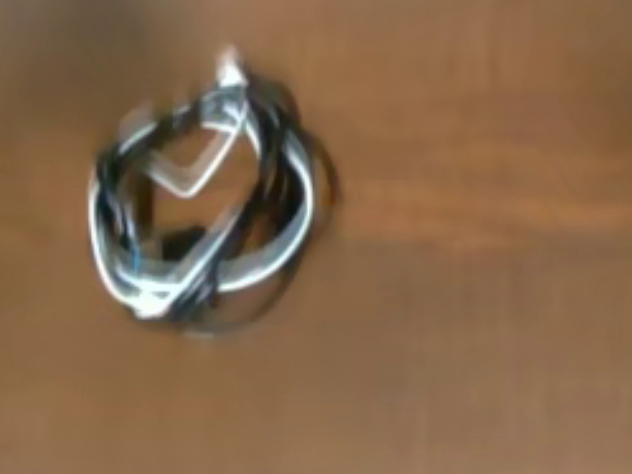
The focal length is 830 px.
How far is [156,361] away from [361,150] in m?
0.145

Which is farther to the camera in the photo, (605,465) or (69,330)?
(69,330)

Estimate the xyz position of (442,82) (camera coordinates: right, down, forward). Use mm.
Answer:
(63, -77, 403)

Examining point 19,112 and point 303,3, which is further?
point 19,112

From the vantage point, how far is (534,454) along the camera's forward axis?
1.058 feet

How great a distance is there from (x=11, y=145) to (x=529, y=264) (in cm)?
32.9

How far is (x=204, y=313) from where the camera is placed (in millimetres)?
411

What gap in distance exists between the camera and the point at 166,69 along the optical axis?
0.484 metres

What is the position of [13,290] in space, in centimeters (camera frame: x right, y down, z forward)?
(-16.6, 2.9, 46.8)

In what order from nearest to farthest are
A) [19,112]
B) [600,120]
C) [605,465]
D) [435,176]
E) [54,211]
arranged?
1. [605,465]
2. [600,120]
3. [435,176]
4. [54,211]
5. [19,112]

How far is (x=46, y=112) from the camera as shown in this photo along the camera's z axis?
512mm

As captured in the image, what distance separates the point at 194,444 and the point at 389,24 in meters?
0.232

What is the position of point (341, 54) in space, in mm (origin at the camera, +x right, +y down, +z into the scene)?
(14, -97, 436)

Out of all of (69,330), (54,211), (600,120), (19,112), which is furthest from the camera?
(19,112)

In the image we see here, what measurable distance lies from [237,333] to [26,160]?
19.4 centimetres

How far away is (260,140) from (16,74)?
0.704 ft

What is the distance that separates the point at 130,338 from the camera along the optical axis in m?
0.424

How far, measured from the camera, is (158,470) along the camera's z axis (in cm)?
39.0

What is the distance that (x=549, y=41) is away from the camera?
38.7cm

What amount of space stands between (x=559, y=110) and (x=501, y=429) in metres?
0.147

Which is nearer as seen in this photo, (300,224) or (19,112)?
(300,224)

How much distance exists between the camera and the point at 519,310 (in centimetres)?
34.6

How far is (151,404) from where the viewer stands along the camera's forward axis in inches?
15.91
